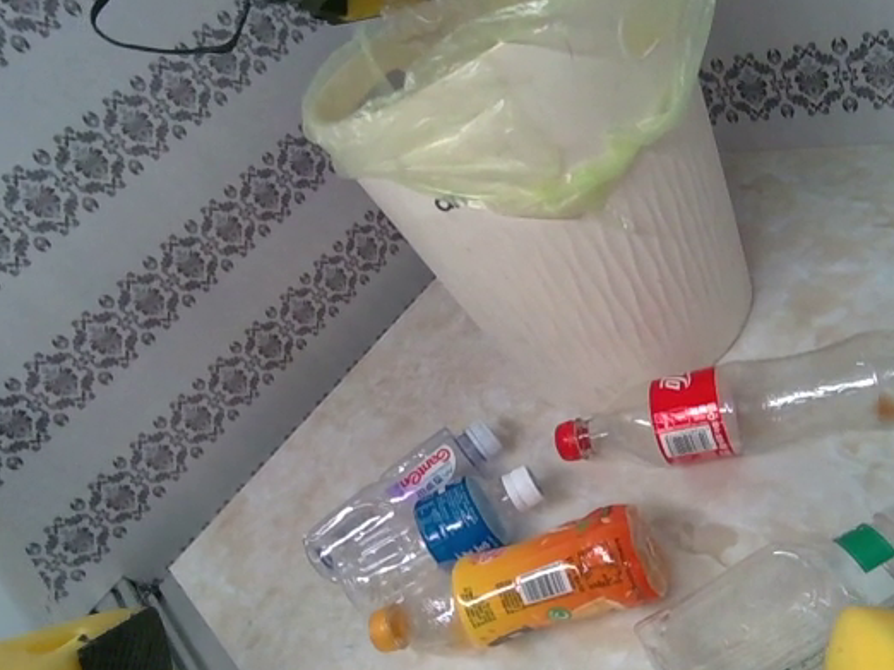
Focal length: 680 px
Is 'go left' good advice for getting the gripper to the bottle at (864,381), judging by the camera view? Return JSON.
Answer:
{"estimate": "no"}
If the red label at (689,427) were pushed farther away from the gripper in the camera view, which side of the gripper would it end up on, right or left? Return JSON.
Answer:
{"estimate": "right"}
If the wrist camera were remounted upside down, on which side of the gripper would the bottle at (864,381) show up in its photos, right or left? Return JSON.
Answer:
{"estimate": "left"}
